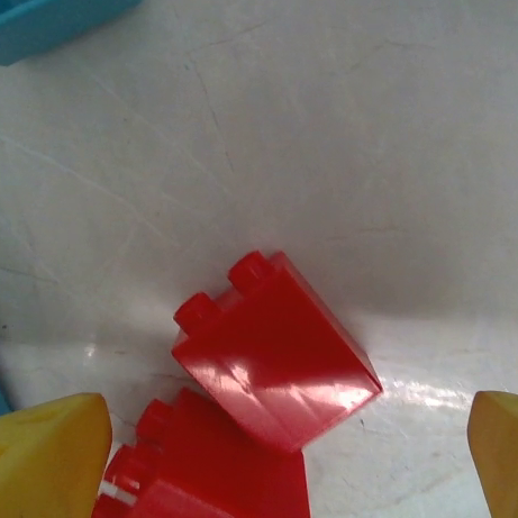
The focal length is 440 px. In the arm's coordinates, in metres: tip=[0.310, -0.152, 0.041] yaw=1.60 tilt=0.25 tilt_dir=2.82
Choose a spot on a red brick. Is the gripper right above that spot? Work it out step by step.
Red brick: pixel (274, 362)
Where the gripper would land: (286, 403)
Offset right in the picture: about -0.003 m
Offset up in the picture: about 0.010 m
Picture right, in the arm's axes = (cos(yaw), sin(yaw)) = (cos(1.60), sin(1.60)) = (-0.029, 1.000)
Picture up, in the arm's axes = (-sin(yaw), cos(yaw)) = (-1.000, -0.029)
Move = offset right * picture right + offset up * picture up = -0.003 * (-0.029, 1.000) + 0.010 * (-1.000, -0.029) = (-0.010, -0.003) m
Target = tip + move = (0.310, -0.152) + (-0.010, -0.003) = (0.300, -0.155) m
Length of the move = sqrt((-0.010)^2 + (-0.003)^2) = 0.010 m
Lined up (within 0.02 m)? 0.010 < 0.02, so yes
